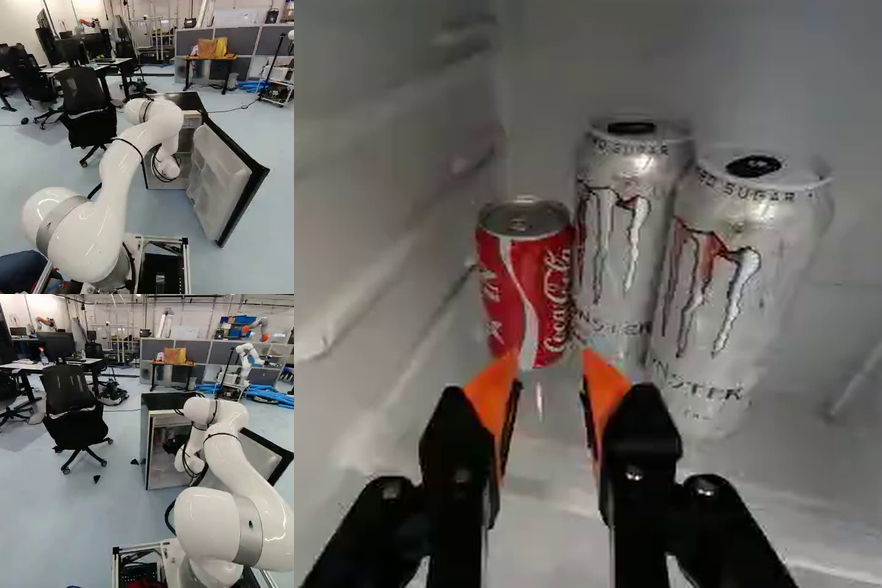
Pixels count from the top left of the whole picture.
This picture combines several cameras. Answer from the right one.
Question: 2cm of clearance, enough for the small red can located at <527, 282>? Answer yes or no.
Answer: No.

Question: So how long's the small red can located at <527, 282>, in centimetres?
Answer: 10.5cm.

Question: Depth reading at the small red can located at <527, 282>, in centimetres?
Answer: 25.7cm.

